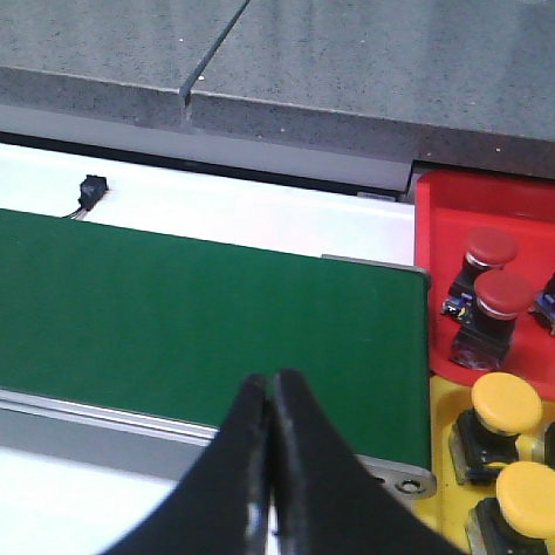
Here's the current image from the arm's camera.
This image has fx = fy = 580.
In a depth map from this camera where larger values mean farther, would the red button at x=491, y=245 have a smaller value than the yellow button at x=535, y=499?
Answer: No
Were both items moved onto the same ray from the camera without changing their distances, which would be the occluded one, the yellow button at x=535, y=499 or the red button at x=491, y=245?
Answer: The red button
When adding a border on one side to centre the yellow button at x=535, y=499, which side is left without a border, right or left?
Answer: Left
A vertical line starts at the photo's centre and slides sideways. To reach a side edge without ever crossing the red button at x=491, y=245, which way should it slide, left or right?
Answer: Left
